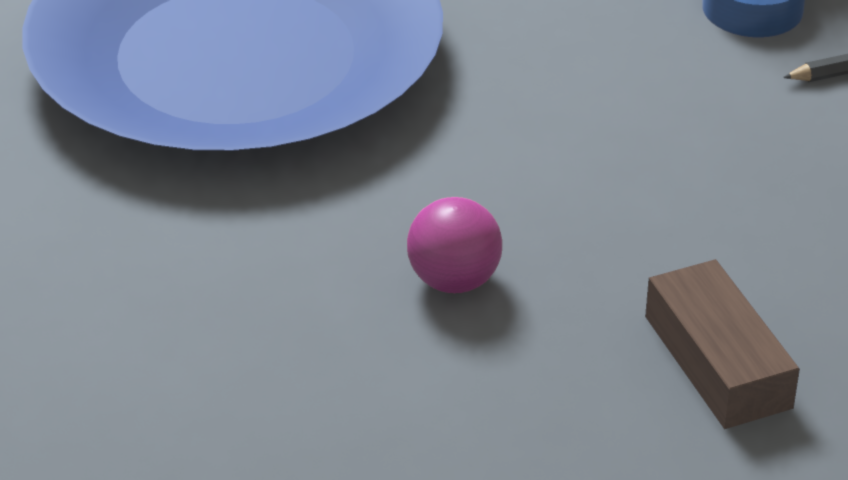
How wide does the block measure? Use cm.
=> About 3.7 cm across.
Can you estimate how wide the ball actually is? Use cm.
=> Probably around 3.9 cm.
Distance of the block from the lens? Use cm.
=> That's 83.6 cm.
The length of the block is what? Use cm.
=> close to 7.3 cm
